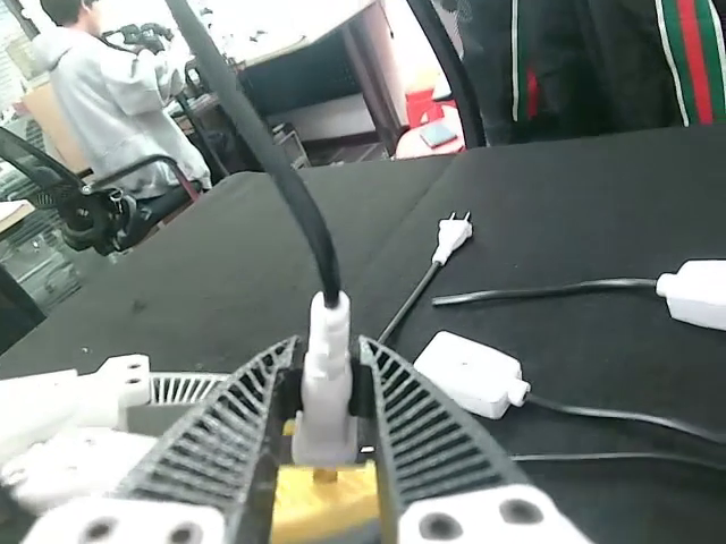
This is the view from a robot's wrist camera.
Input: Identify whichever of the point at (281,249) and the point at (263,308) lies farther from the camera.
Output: point at (281,249)
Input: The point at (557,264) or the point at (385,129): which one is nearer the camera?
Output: point at (557,264)
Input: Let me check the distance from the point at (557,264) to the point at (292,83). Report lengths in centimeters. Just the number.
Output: 236.6
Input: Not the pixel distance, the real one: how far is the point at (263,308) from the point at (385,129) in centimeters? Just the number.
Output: 202.4
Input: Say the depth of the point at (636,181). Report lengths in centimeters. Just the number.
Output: 37.2
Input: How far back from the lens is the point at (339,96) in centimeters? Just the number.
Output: 240.0
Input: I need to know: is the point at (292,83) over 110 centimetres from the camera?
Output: yep
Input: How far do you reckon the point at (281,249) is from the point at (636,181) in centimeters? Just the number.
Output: 31.3
